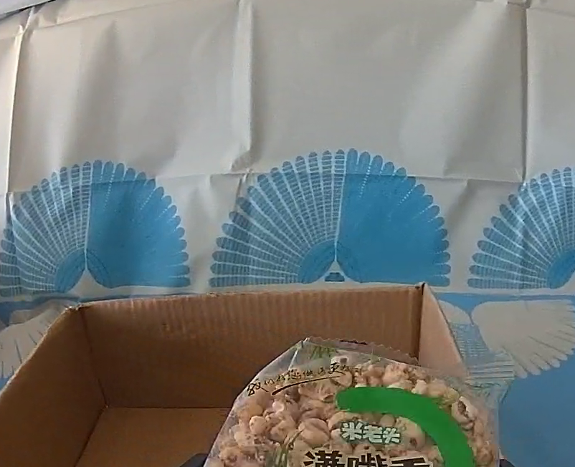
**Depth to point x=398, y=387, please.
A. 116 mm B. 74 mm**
A

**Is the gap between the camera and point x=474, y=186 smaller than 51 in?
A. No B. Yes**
B

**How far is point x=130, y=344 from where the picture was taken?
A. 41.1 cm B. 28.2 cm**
A

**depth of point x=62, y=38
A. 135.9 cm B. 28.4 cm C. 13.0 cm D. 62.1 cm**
D

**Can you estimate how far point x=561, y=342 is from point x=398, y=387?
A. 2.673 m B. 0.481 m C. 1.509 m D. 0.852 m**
B

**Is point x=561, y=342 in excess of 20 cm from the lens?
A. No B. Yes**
B

